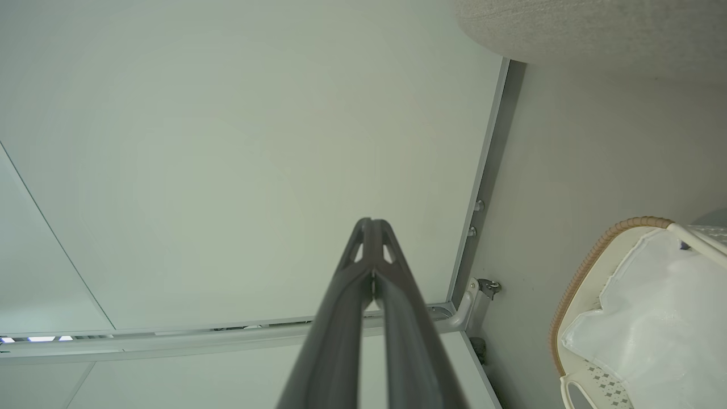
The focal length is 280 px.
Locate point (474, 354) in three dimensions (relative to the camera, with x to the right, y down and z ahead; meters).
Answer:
(0.367, 0.425, 0.917)

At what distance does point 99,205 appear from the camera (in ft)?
2.42

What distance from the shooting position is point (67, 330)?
93.9 centimetres

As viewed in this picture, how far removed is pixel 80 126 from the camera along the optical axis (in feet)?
2.03

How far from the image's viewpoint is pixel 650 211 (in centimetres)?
43.0

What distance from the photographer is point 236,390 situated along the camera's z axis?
2.761ft

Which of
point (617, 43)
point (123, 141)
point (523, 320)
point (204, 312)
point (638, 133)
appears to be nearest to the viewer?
point (617, 43)

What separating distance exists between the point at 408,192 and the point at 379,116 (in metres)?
0.24

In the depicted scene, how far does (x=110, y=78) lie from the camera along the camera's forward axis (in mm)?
579

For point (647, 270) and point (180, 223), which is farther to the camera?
point (180, 223)

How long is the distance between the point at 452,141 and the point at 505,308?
1.726ft

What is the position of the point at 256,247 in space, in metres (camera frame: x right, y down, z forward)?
(-0.340, 0.068, 0.875)

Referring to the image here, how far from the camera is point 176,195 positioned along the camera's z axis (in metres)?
0.75

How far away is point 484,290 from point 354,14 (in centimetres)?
82.3

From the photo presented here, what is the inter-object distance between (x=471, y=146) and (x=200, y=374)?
1.08 m

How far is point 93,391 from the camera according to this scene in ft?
2.63

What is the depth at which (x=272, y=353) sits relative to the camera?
3.141 feet

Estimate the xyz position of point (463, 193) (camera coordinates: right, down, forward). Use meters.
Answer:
(0.300, -0.099, 0.843)

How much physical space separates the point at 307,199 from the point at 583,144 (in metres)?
0.67

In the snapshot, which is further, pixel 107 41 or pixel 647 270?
pixel 107 41

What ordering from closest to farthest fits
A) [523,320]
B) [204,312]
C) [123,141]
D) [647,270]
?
1. [647,270]
2. [123,141]
3. [523,320]
4. [204,312]

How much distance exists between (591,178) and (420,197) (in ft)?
1.35

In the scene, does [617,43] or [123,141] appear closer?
[617,43]
